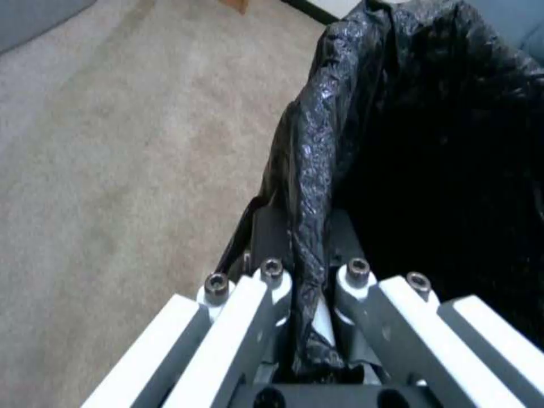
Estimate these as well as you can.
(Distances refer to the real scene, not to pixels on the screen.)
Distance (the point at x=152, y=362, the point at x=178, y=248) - 42.9 centimetres.
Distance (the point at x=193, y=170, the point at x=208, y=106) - 18.3 centimetres.
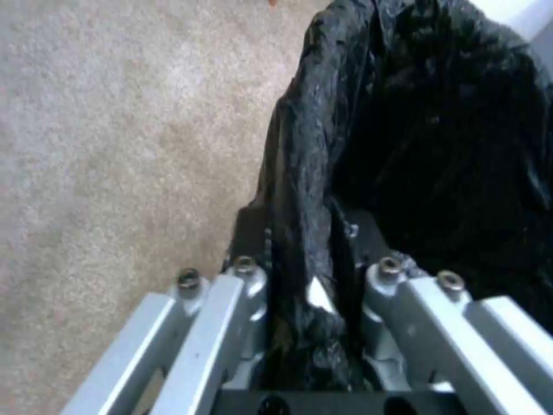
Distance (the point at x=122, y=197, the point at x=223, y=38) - 34.5 centimetres.
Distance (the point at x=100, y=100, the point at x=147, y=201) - 12.4 centimetres.
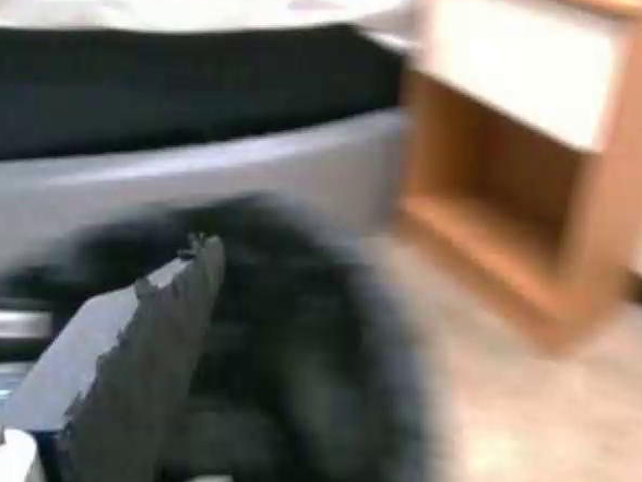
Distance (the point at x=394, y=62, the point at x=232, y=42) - 37.4 centimetres.
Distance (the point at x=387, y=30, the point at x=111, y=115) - 49.2 centimetres.
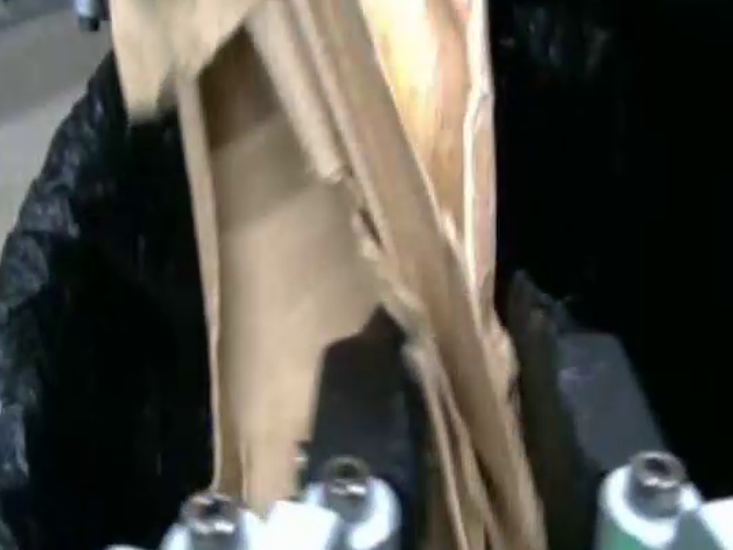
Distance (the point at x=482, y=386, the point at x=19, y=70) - 82.9 centimetres.
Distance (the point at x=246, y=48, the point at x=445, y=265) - 4.6 centimetres.
